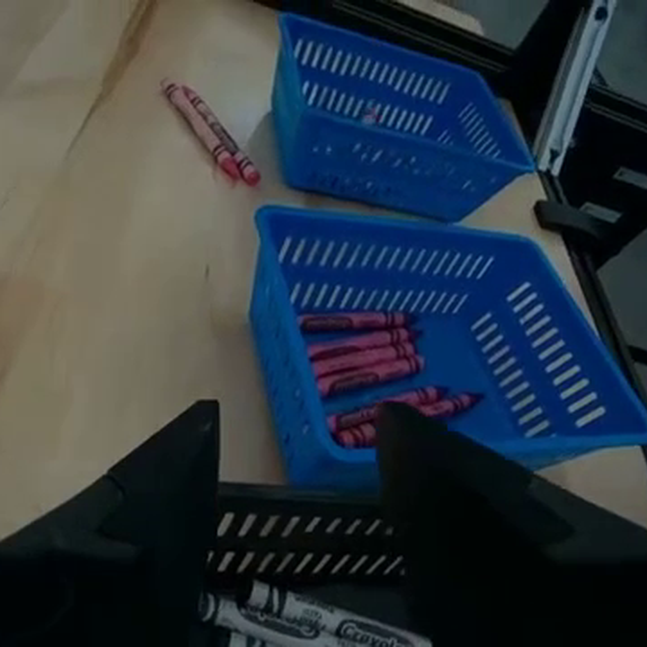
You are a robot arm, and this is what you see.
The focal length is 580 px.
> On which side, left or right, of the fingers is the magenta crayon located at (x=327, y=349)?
Right
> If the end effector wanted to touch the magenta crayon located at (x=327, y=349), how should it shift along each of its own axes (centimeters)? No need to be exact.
Right: 3 centimetres; down: 5 centimetres; forward: 16 centimetres
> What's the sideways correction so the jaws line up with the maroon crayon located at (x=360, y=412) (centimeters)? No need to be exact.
Right: 4 centimetres
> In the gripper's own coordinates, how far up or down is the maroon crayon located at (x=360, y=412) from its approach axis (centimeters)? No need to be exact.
Down: 7 centimetres
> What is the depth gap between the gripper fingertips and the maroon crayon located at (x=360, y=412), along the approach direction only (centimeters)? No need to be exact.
Around 13 centimetres
